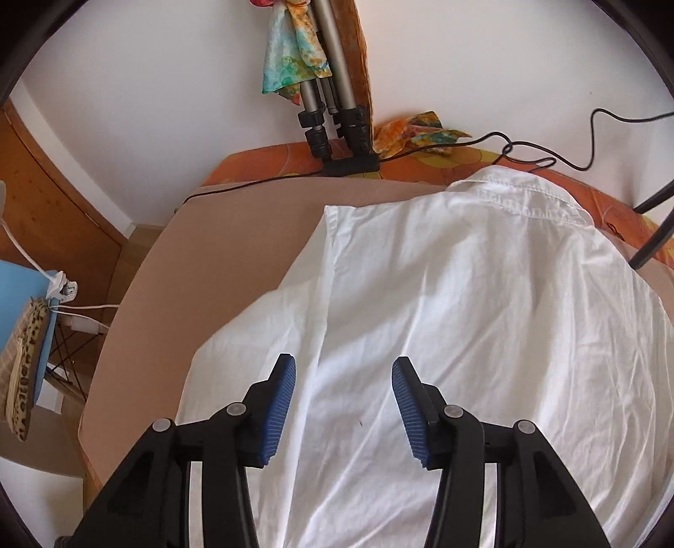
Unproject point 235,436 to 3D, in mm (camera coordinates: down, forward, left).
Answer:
(42, 63, 31)

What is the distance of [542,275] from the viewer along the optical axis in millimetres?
154

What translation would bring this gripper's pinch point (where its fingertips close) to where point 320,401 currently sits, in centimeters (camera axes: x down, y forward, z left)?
(3.3, 2.9, 1.4)

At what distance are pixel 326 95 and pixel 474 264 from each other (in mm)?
216

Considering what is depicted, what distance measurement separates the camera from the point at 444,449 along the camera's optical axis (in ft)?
0.203

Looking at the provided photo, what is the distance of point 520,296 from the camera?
15.5cm

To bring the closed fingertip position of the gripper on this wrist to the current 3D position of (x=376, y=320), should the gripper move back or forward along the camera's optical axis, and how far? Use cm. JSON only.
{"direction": "forward", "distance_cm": 4.6}

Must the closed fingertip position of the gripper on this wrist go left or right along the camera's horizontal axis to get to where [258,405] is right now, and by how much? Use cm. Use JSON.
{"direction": "left", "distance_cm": 2.9}

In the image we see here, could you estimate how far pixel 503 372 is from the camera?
13.9 cm

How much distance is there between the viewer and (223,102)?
0.285 m

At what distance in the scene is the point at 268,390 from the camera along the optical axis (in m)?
0.088

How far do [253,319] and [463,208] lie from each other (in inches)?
7.90

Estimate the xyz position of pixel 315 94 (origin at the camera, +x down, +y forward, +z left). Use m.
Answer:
(-0.204, 0.208, 0.026)

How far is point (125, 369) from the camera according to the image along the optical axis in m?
0.248

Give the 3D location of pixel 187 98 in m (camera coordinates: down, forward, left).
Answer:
(-0.318, 0.276, 0.250)

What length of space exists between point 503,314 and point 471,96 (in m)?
0.234

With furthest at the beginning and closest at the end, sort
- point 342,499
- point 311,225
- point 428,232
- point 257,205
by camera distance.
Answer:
point 257,205 > point 311,225 > point 428,232 > point 342,499

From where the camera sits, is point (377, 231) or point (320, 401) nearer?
point (320, 401)

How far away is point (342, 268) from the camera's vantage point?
204mm

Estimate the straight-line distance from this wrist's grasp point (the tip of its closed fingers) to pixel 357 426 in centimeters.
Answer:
5.1

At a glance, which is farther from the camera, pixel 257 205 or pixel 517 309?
pixel 257 205

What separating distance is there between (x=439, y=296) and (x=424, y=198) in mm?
103

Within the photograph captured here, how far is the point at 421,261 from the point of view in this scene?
19.0cm

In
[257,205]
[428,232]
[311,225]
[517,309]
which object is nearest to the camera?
[517,309]

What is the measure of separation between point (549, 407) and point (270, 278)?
0.251 metres

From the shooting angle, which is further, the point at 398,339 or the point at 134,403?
the point at 134,403

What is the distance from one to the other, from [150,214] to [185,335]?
2.922 feet
